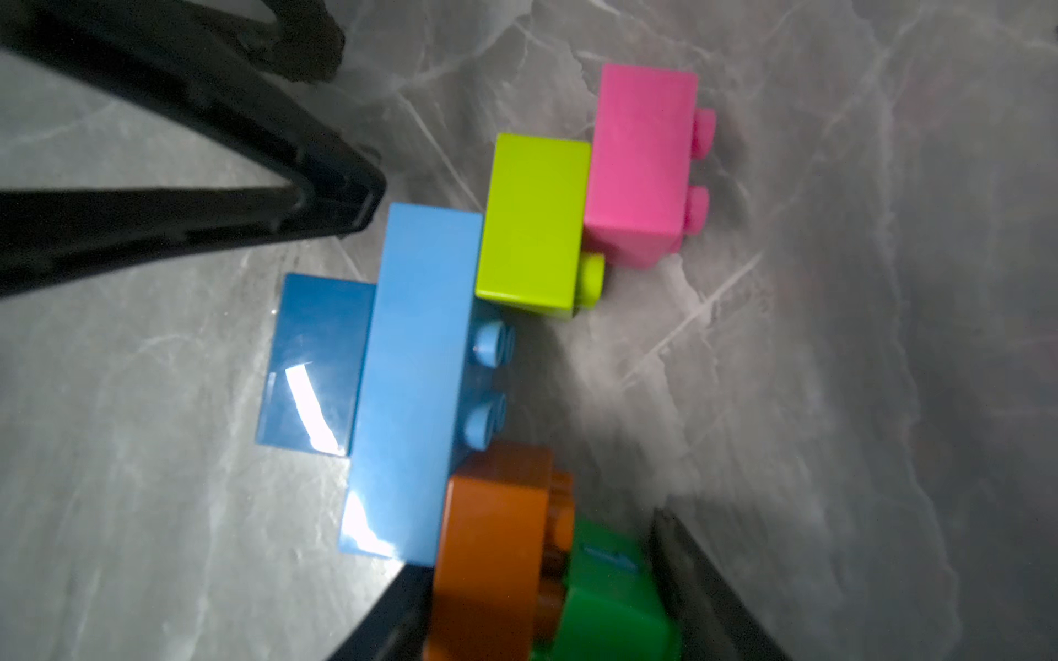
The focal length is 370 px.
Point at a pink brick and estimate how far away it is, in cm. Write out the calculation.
Location: (652, 129)
Opposite edges: (591, 162), (689, 172)
Size in the image = √((689 − 591)² + (172 − 162)²) = 99 px
Actual size ≈ 1.9 cm
Depth = focal length × actual size ÷ size in the image = 370 × 1.9 ÷ 99 = 7.1 cm
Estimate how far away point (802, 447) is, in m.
0.096
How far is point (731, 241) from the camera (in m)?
0.101
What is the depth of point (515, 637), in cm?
6.5
